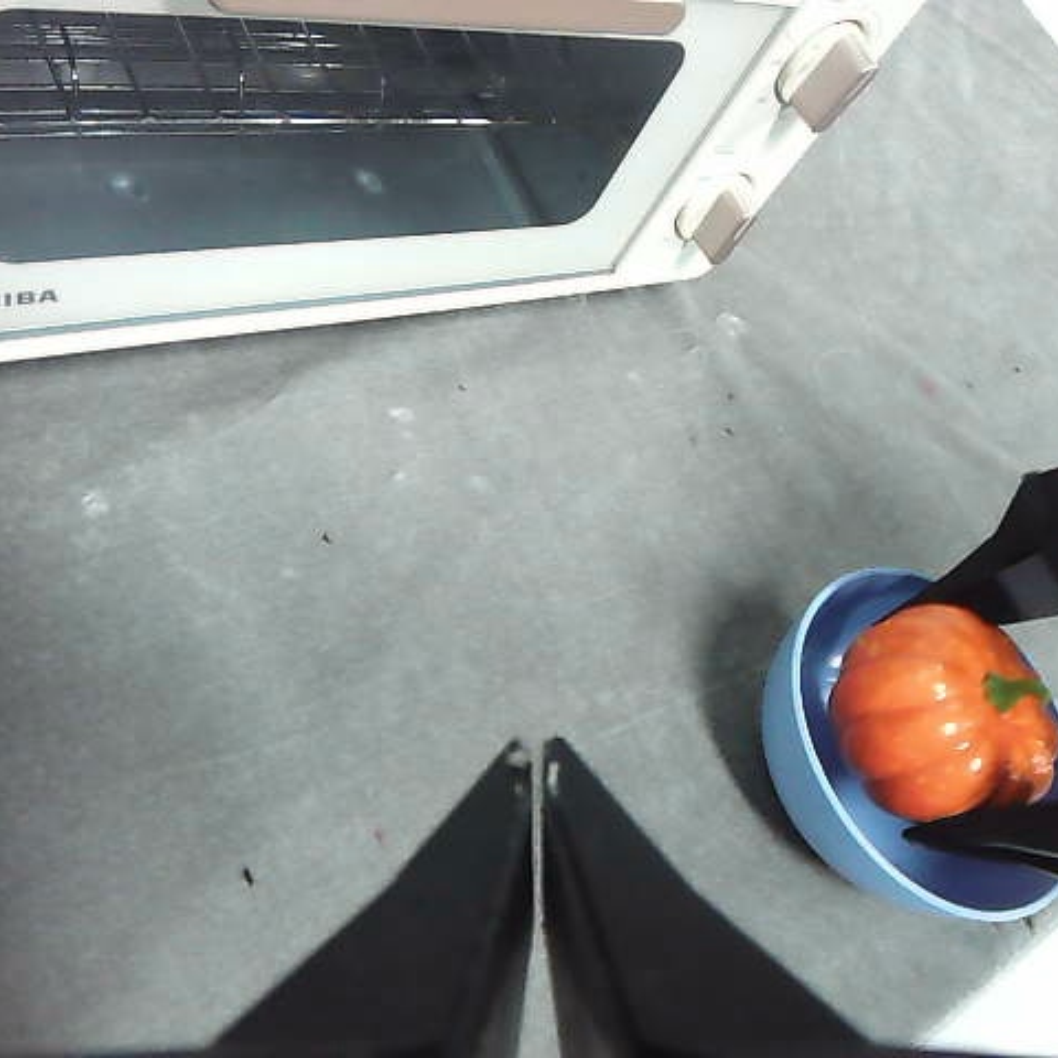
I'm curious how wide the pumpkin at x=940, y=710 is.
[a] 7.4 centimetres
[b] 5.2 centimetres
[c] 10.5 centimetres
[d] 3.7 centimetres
a

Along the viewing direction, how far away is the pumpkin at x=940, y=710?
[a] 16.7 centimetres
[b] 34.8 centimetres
b

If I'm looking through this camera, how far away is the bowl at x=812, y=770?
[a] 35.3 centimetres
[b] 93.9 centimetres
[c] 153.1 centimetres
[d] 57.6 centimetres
a

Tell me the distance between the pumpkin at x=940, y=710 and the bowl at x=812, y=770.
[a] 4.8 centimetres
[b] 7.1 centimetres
a

